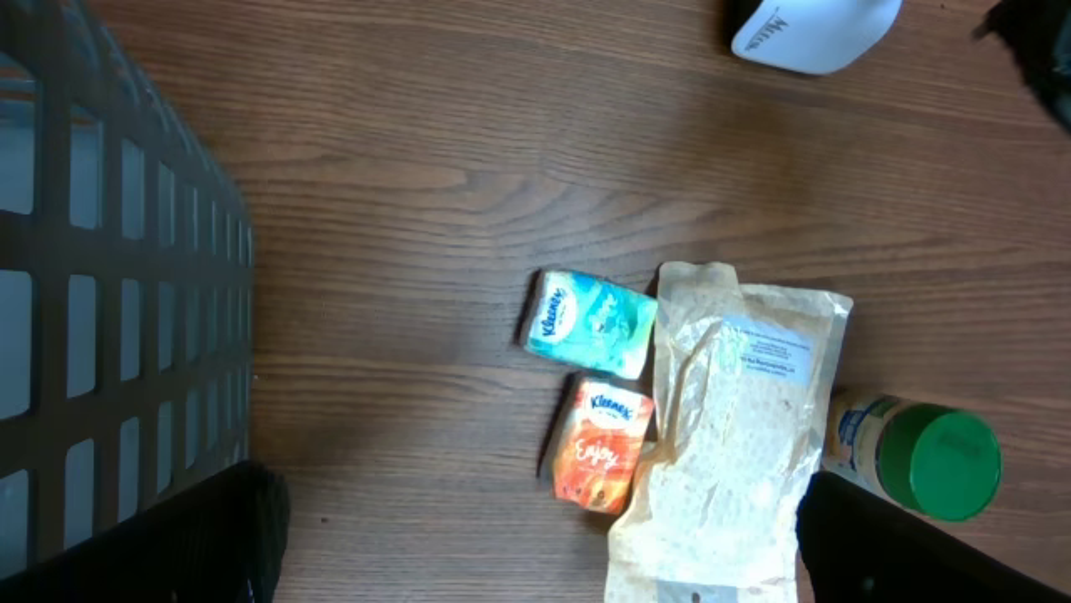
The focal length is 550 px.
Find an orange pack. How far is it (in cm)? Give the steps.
Location: (593, 453)
Edges: (579, 502), (613, 385)
Size in pixels = √((613 - 579)² + (502 - 385)²) = 122 px
Real size ≈ 7.4 cm
Distance from the camera = focal length × real size / size in pixels = 550 × 7.4 / 122 = 33.4 cm
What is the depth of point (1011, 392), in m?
0.429
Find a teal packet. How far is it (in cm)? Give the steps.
Location: (589, 320)
Edges: (531, 306), (649, 337)
Size in pixels = √((649 - 531)² + (337 - 306)²) = 122 px
Real size ≈ 7.6 cm
Distance from the camera = focal length × real size / size in pixels = 550 × 7.6 / 122 = 34.3 cm
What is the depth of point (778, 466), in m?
0.352
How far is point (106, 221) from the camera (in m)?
0.129
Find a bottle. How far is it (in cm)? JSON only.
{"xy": [912, 449], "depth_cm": 31.2}
